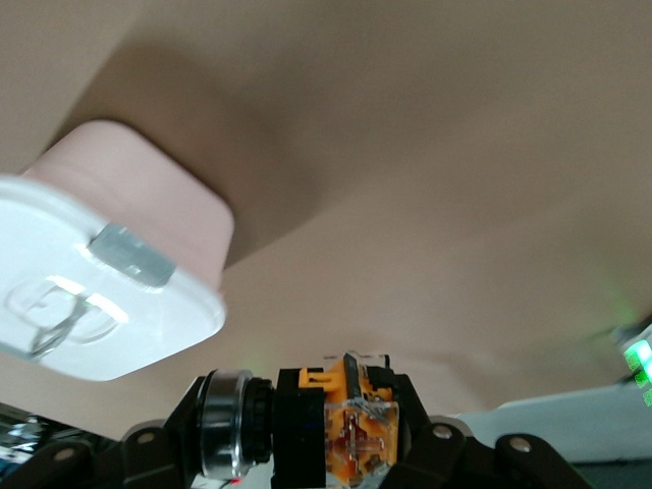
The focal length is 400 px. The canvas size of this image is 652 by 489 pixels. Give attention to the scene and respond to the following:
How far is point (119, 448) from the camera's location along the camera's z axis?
0.353ft

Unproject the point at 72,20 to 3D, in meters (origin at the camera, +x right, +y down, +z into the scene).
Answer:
(-0.220, -0.194, 0.337)

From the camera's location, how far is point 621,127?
1.139ft

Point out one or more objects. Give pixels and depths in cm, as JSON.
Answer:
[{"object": "white box", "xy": [102, 295], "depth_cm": 36.8}, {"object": "switch", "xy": [342, 427], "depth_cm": 12.5}]

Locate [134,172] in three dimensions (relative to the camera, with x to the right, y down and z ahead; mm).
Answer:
(-184, -70, 372)

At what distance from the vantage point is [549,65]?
317mm

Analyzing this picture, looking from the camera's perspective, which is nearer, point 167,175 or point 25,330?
point 167,175

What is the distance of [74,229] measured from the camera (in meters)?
0.301

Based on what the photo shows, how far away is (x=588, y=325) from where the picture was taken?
0.566 metres

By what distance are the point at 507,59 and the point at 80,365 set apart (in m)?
0.583

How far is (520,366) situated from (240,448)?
2.219 feet

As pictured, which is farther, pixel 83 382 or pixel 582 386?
pixel 83 382

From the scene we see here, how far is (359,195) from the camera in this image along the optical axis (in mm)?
442

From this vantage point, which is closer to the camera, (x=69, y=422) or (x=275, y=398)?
(x=275, y=398)

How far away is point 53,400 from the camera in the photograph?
3.828 feet

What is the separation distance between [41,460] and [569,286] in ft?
1.848

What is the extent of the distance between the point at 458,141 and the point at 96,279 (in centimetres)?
35.7

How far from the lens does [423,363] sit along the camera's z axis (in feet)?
2.334
